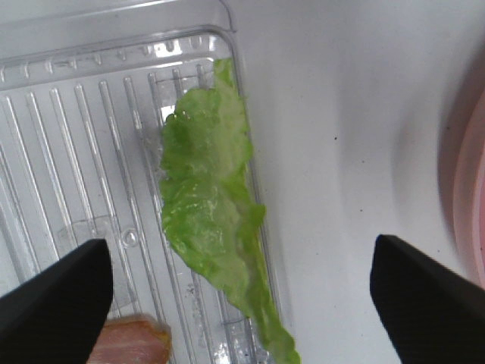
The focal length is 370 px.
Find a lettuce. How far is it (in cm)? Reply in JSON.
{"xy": [208, 205], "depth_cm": 17.2}
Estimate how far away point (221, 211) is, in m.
0.170
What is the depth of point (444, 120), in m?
0.181
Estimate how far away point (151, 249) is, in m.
0.191
